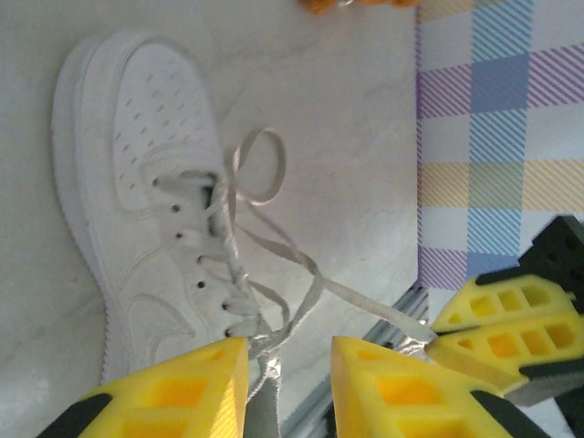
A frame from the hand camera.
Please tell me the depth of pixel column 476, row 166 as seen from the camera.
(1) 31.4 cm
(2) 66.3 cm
2

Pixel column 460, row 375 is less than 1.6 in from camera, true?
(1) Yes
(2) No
2

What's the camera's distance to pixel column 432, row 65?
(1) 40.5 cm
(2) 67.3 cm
2

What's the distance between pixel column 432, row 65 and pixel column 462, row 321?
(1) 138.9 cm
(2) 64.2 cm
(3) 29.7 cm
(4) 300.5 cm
2

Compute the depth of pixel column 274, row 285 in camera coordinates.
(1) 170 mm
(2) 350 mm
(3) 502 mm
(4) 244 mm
2

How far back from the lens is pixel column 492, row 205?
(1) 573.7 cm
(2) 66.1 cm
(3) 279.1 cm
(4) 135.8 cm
2

